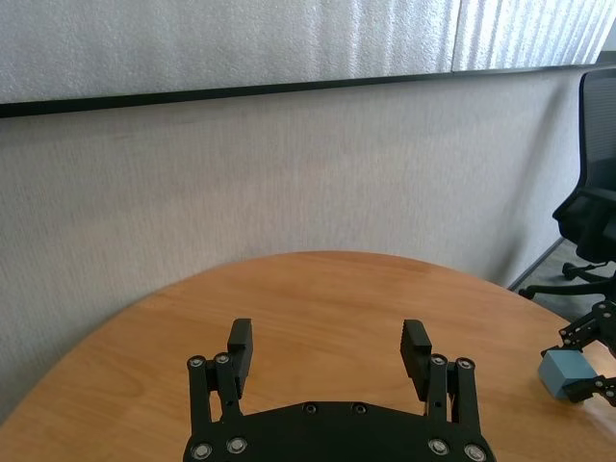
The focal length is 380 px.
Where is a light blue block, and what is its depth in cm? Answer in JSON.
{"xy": [563, 366], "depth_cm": 33.7}
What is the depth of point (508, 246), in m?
1.566
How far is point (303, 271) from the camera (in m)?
0.547
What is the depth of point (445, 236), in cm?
109.6
